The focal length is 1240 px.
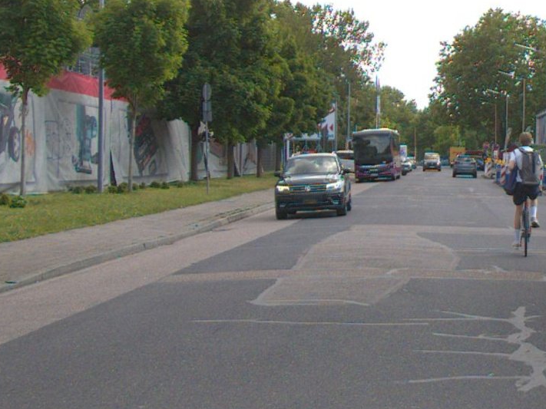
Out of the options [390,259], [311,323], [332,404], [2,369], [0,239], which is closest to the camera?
[332,404]

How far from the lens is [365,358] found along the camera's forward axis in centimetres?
925

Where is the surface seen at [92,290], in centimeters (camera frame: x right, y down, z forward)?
(-215, 98, 1558)

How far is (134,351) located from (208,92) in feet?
114

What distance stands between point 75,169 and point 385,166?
124 feet

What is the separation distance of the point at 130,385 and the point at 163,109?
4415 centimetres

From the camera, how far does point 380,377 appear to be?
8485mm

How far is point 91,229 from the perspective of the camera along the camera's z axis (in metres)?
27.2

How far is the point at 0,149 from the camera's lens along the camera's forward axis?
37.9 meters

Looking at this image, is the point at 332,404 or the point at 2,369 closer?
the point at 332,404

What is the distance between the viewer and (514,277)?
613 inches

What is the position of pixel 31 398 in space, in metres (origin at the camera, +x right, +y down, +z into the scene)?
(-1.51, 1.16, 8.22)

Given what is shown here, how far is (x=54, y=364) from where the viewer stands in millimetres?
9542

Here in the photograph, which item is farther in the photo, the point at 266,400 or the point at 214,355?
the point at 214,355

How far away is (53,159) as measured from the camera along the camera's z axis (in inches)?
1674

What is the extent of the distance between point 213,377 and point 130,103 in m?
35.4

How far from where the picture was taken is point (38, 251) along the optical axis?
847 inches

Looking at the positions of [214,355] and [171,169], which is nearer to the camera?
[214,355]

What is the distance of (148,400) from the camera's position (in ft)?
26.0

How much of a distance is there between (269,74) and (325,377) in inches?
1842

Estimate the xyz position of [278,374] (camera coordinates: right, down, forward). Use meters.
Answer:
(0.04, 1.13, 8.74)

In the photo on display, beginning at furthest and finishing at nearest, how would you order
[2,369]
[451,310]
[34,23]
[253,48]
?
[253,48] → [34,23] → [451,310] → [2,369]

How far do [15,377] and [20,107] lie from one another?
31.2 m
